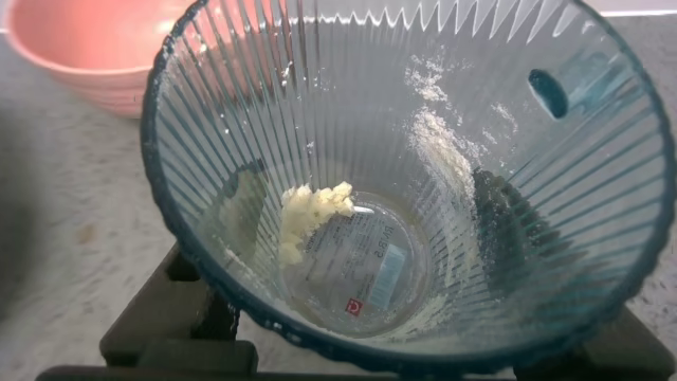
The camera sees the surface at 106,26 at a depth of 23.0 centimeters.
The additional distance from the camera to the surface at 18,115, beyond the surface at 23,212, is 4.0 centimeters.
Measured from the camera, the surface at 105,23 is 22.9 centimeters away.
In camera coordinates, the surface at 75,315 has a depth of 17.9 centimeters.
In camera coordinates, the surface at 642,295 has a depth of 19.4 centimeters.
